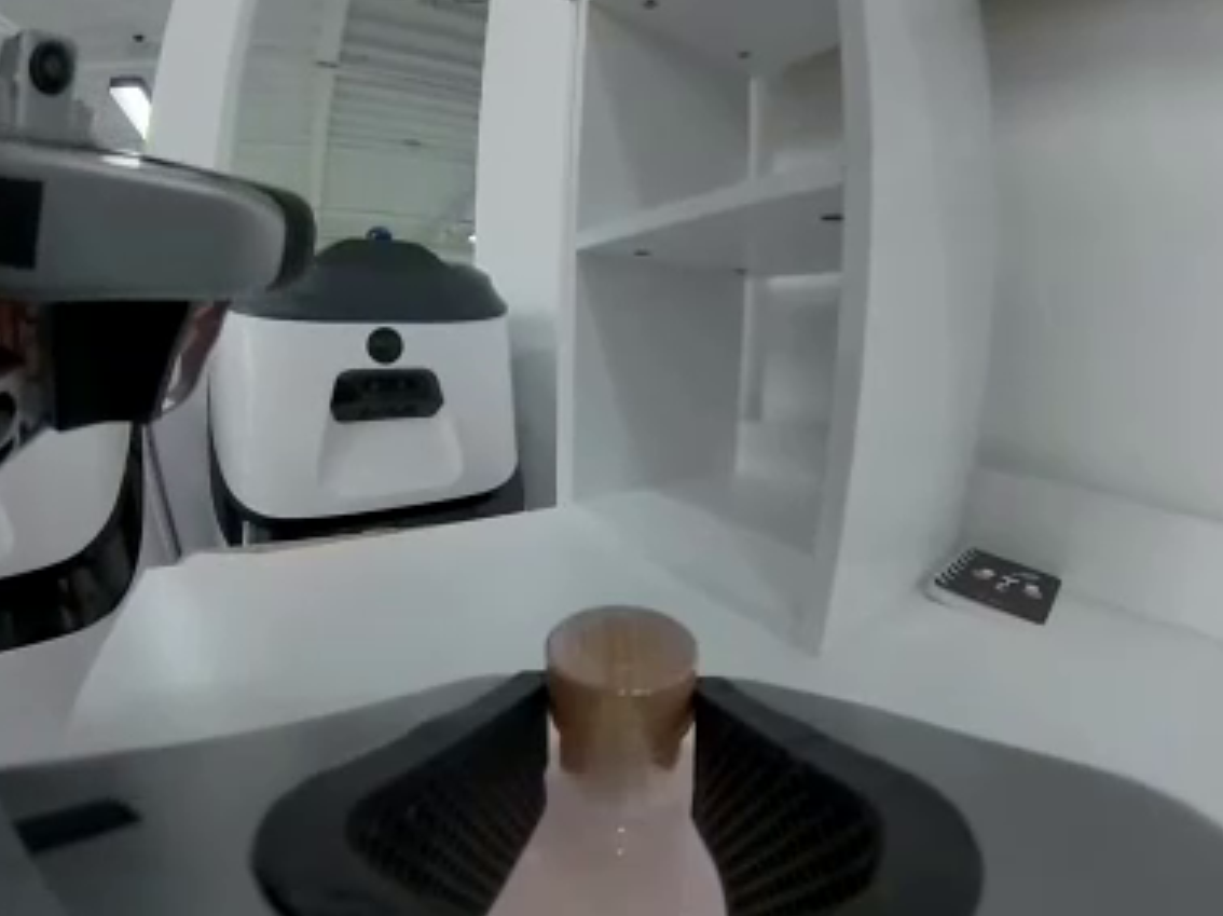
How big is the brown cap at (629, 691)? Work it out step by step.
Real size: about 2.8 cm
Endpoints: (551, 691), (694, 691)
Size in pixels = 694 - 551 = 143 px
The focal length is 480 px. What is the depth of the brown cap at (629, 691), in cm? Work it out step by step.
Depth = focal length * real size / size in pixels = 480 * 2.8 / 143 = 9.4 cm
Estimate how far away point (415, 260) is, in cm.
71.1
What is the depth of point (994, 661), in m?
0.236
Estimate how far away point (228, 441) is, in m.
0.610
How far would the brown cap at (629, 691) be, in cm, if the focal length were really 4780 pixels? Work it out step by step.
Depth = focal length * real size / size in pixels = 4780 * 2.8 / 143 = 93.6 cm
